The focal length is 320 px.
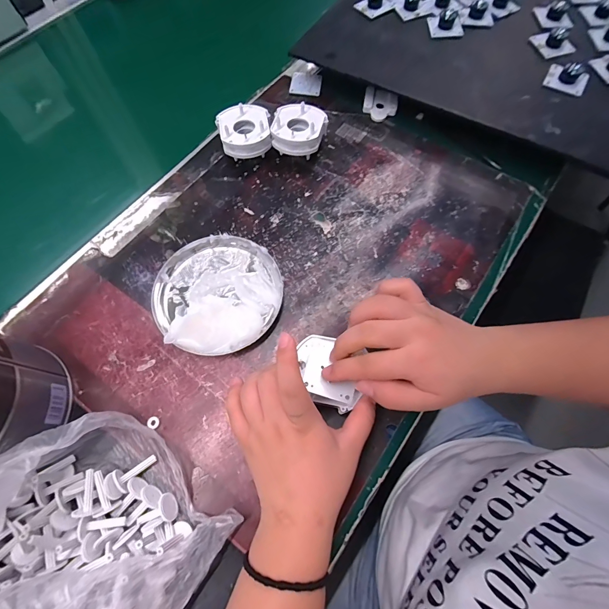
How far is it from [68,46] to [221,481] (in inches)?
32.39

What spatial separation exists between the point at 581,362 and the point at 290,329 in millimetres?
247

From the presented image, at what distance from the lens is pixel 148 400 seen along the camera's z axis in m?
0.292

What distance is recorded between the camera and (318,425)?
0.230m

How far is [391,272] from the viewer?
0.344 m

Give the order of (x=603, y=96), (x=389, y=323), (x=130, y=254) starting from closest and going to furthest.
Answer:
(x=389, y=323) < (x=130, y=254) < (x=603, y=96)

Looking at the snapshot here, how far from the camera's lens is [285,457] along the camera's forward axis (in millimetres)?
223

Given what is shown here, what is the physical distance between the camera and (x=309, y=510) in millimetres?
211

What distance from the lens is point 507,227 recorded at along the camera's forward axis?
1.196ft

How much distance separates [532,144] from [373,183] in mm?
176

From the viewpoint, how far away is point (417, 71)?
41.1 cm

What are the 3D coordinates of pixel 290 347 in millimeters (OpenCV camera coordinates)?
(-10, 30, 221)

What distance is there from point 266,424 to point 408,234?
10.02 inches

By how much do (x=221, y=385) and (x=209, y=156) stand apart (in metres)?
0.290

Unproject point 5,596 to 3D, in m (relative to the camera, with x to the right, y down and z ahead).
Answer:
(-0.198, 0.193, 0.203)

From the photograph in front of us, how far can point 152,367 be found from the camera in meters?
0.304

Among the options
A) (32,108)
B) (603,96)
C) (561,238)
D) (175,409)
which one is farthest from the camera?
(561,238)

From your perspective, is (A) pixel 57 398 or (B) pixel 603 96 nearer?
(A) pixel 57 398

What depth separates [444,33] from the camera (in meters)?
0.445

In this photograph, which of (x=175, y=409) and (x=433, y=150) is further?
(x=433, y=150)

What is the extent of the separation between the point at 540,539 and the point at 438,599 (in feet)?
0.259

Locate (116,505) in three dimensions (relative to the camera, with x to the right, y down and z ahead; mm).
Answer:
(-153, 163, 253)

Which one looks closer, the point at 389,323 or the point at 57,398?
the point at 389,323
